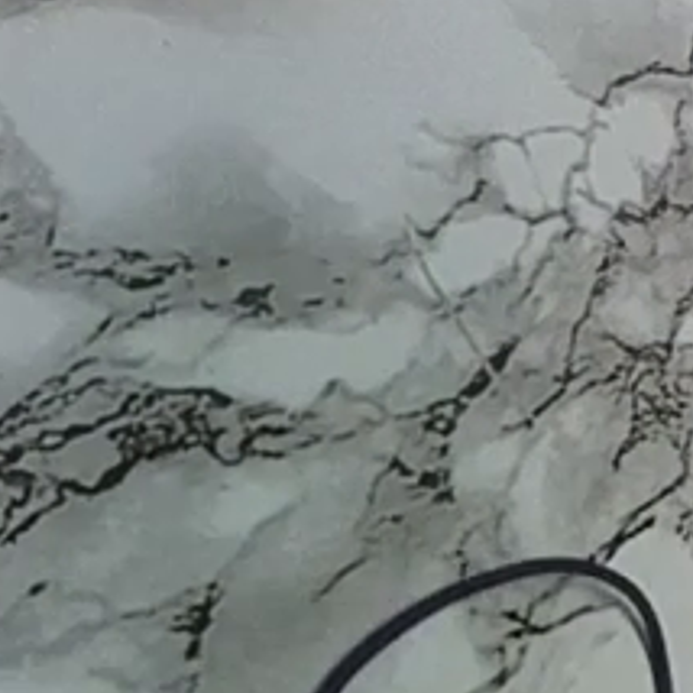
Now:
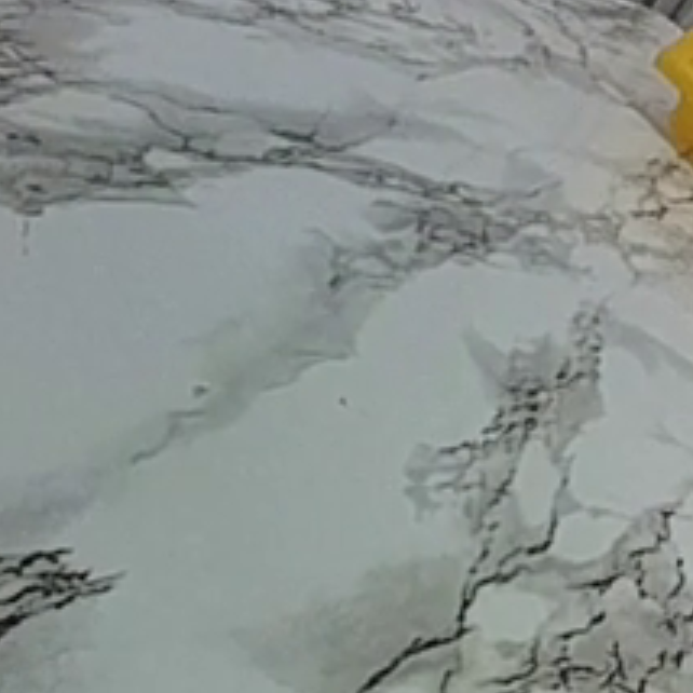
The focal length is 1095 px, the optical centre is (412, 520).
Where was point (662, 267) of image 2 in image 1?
out of view
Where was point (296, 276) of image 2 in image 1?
out of view
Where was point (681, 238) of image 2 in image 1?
out of view
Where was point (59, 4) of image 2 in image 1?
out of view
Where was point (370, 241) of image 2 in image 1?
out of view
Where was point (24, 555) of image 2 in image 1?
out of view
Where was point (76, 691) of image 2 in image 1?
out of view
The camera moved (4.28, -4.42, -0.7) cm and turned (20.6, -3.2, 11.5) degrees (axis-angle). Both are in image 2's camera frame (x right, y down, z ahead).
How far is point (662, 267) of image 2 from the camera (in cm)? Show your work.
In image 1: out of view, so can't triangulate
Depth by eye ≈ 37.1 cm
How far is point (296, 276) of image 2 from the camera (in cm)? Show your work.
In image 1: out of view, so can't triangulate
Depth by eye ≈ 26.1 cm
